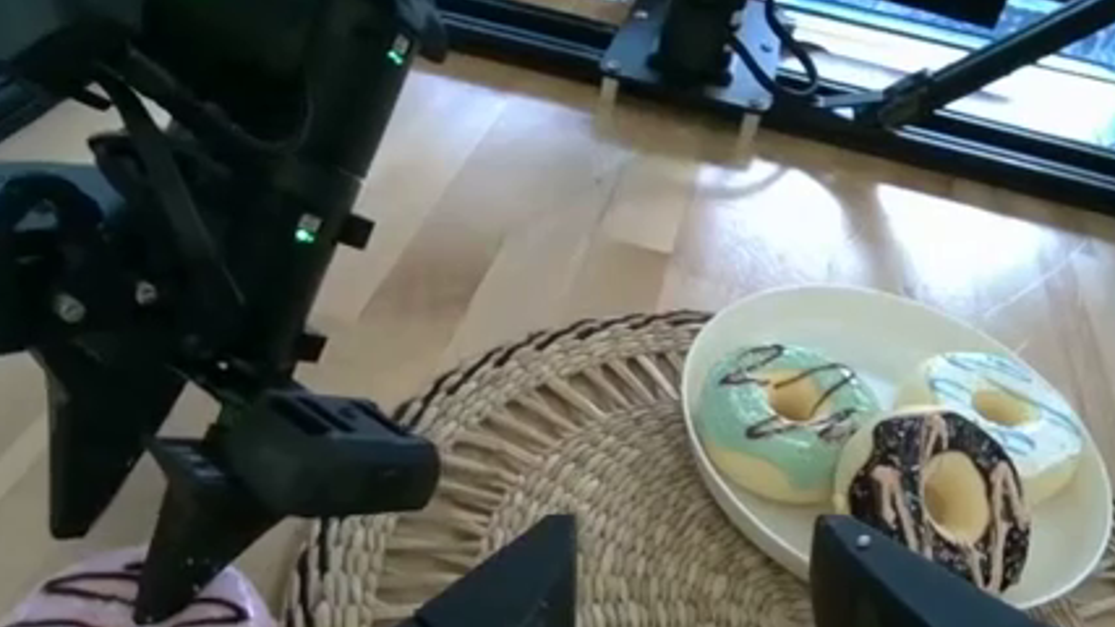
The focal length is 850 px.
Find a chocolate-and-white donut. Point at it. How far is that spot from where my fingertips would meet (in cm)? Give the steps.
Where the fingertips would meet: pixel (676, 556), depth ≈ 11.0 cm
Chocolate-and-white donut: pixel (923, 479), depth ≈ 32.4 cm
Ahead = object depth − fingertip depth = 32.4 − 11.0 = 21.4 cm
Right of the fingertips ≈ 11.4 cm
Down from the fingertips ≈ 0.8 cm
Distance = √(ahead² + right² + down²) = √(21.4² + 11.4² + 0.8²) = 24.3 cm
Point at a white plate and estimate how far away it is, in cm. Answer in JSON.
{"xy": [870, 330], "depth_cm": 43.8}
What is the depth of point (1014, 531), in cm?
33.1
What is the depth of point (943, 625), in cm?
7.4
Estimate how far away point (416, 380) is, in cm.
39.5
